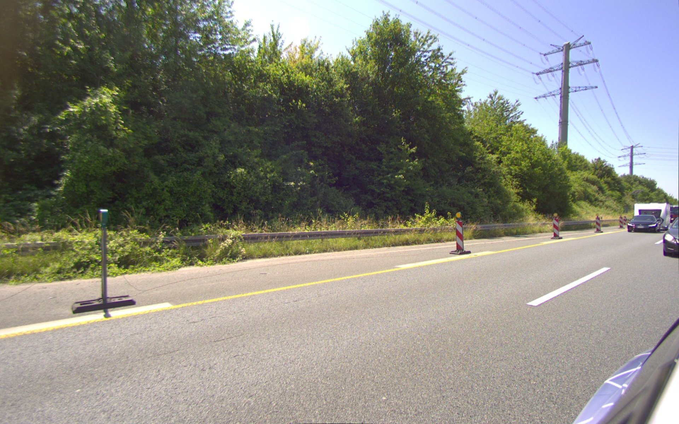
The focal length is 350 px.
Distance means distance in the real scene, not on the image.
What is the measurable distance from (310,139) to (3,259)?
588 inches

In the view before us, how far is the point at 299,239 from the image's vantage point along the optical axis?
13.0 meters

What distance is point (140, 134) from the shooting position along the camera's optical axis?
40.3ft

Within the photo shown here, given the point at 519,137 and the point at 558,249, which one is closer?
the point at 558,249

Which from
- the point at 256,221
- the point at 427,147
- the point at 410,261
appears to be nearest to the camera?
the point at 410,261

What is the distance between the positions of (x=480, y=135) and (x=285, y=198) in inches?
1113

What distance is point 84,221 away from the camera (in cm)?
1079

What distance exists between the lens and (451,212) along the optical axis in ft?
78.9

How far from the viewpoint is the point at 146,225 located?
1163 centimetres

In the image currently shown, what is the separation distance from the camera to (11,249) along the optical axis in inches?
308

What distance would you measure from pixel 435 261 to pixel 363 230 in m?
5.06

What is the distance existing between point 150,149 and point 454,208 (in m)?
18.3

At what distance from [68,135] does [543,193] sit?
37929 millimetres

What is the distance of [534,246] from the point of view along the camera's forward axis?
1539 cm

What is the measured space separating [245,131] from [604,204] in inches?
2640

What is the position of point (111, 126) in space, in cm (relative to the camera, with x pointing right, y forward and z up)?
(-751, 1179, 264)

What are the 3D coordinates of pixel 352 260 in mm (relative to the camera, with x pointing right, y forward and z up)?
(522, 10818, -1560)

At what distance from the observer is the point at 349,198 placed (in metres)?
21.4

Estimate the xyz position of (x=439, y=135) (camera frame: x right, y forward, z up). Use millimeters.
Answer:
(8587, 28756, 5705)

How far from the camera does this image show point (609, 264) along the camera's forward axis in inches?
390

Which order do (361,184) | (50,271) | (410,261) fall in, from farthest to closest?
(361,184) > (410,261) > (50,271)

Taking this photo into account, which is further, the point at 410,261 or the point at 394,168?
the point at 394,168

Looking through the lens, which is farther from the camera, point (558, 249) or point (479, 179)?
point (479, 179)
